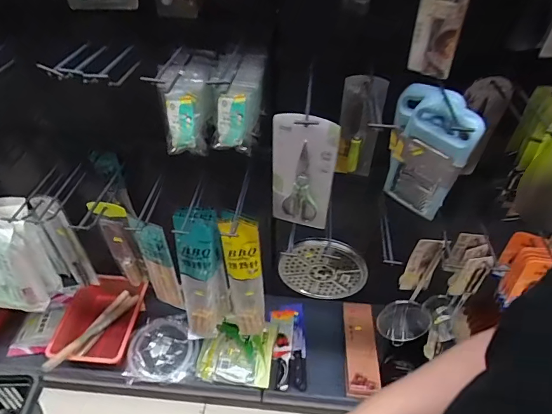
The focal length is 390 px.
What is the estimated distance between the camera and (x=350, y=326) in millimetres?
1463

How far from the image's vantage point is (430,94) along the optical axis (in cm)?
74.8

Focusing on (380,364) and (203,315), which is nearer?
(203,315)

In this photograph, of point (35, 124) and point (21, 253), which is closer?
point (21, 253)

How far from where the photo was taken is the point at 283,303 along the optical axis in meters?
1.57

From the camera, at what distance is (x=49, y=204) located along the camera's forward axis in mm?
1003

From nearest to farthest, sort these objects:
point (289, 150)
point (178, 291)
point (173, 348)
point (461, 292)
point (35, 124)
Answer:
point (289, 150), point (461, 292), point (178, 291), point (35, 124), point (173, 348)

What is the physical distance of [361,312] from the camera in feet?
4.92

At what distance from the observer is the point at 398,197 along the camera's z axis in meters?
0.90

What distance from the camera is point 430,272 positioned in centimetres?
103.8

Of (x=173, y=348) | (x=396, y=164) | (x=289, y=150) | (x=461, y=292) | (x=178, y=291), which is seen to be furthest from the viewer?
(x=173, y=348)

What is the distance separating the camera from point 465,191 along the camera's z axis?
138.0 cm

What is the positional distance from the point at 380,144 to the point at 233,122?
43.5 cm

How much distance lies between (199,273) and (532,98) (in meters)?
0.86

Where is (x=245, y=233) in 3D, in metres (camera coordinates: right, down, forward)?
(-0.074, 0.065, 0.952)

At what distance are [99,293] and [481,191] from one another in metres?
1.49

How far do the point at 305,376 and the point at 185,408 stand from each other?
0.51 m

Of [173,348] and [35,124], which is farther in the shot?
[173,348]

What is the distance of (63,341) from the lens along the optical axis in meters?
1.42

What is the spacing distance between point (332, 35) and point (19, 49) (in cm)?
77.0

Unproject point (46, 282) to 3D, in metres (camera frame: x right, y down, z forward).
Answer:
(-0.664, 0.218, 1.136)

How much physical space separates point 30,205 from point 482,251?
3.685 feet

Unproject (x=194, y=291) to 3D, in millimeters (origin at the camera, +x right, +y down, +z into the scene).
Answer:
(-226, 236, 1091)
